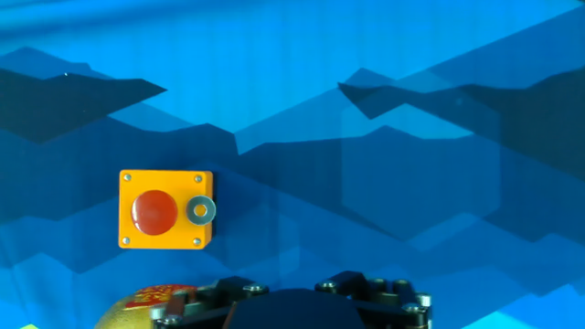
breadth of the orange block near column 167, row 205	0.089 m.
